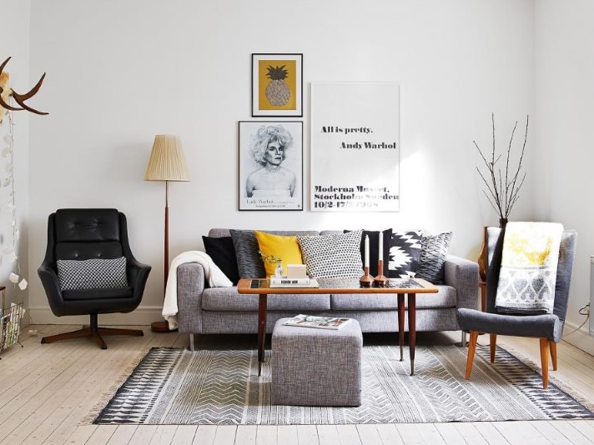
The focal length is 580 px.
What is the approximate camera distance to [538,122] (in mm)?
4778

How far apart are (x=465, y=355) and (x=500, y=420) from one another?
115 centimetres

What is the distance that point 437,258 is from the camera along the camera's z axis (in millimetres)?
4229

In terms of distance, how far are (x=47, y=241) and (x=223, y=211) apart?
4.45 feet

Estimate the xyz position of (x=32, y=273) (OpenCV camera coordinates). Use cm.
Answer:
(-219, 42, 477)

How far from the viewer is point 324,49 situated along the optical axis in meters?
4.77

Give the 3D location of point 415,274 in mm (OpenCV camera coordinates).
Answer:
(867, 383, 4237)

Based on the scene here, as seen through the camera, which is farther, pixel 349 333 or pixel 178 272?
pixel 178 272

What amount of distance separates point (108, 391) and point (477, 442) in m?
1.90

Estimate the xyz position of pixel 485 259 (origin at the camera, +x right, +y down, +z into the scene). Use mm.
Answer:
(1244, 244, 3797)

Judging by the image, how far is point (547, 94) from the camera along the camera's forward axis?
15.1 ft

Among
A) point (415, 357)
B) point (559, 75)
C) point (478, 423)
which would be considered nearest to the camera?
point (478, 423)

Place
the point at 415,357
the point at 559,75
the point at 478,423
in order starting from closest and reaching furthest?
the point at 478,423, the point at 415,357, the point at 559,75

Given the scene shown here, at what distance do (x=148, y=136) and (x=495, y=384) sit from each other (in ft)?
10.6

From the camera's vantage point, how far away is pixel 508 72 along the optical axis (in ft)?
15.8

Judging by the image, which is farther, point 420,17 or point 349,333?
point 420,17

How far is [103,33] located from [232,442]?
11.9 ft

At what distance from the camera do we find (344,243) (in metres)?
4.20

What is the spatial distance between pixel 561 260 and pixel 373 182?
170cm

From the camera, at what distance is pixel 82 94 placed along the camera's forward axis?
473 cm

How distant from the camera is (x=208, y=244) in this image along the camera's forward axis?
4.31 metres

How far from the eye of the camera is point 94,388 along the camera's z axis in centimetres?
315

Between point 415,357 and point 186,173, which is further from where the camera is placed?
point 186,173
